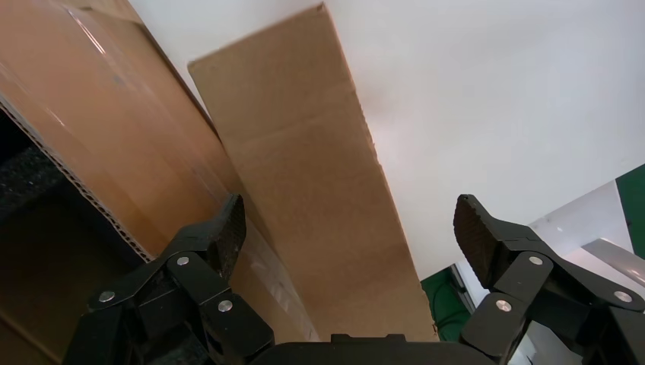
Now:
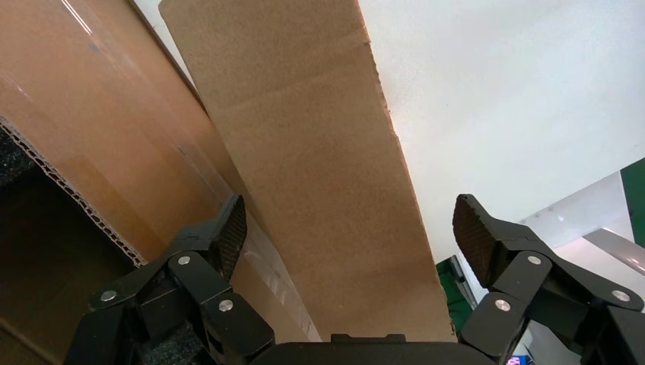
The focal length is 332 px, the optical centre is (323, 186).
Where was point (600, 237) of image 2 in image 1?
[599, 248]
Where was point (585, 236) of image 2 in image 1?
[584, 246]
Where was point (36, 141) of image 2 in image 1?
[64, 156]
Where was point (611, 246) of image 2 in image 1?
[610, 257]
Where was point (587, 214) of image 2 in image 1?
[585, 225]
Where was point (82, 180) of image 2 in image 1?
[102, 190]
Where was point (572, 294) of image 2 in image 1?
on the gripper
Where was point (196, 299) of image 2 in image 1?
on the gripper
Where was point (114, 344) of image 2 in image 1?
on the gripper
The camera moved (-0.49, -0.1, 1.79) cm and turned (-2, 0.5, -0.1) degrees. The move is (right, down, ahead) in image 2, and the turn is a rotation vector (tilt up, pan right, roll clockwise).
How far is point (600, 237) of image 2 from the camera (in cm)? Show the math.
In image 1: (599, 248)
Lens distortion: small
Corrected for the turn = (599, 248) rotated by (2, -0.5, 0.1) degrees = (592, 236)
Parallax in x = 592 - 600 = -8 px, too small to triangulate
Depth by eye ~ 81.1 cm
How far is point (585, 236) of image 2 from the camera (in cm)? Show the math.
In image 1: (584, 246)
Lens distortion: small
Corrected for the turn = (584, 246) rotated by (2, -0.5, 0.1) degrees = (578, 234)
Parallax in x = 578 - 585 = -7 px, too small to triangulate
Depth by eye ~ 84.3 cm
